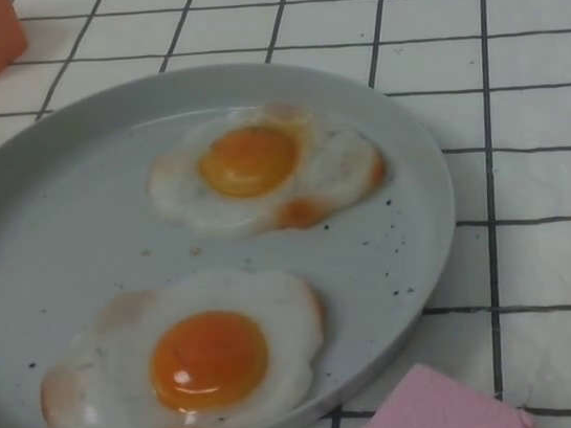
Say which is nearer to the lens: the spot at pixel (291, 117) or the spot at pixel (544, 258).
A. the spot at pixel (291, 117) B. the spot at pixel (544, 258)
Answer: B
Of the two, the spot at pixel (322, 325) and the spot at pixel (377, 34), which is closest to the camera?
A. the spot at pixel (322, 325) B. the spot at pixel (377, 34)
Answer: A
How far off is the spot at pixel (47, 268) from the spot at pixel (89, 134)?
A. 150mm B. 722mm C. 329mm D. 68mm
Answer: D
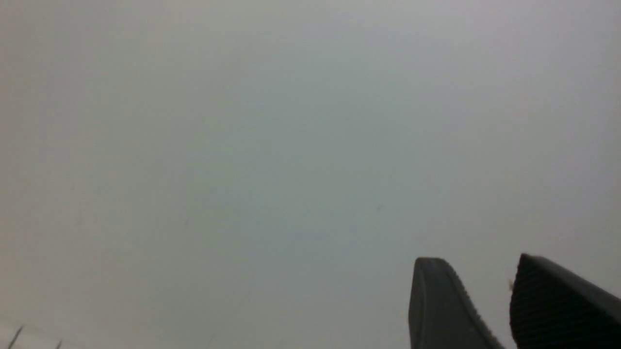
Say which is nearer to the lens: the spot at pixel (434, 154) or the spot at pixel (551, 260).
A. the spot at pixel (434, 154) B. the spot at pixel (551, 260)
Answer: A
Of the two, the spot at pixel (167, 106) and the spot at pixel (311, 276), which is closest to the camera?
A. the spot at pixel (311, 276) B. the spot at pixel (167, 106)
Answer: B
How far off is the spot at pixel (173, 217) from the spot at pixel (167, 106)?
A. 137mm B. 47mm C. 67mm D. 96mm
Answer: A
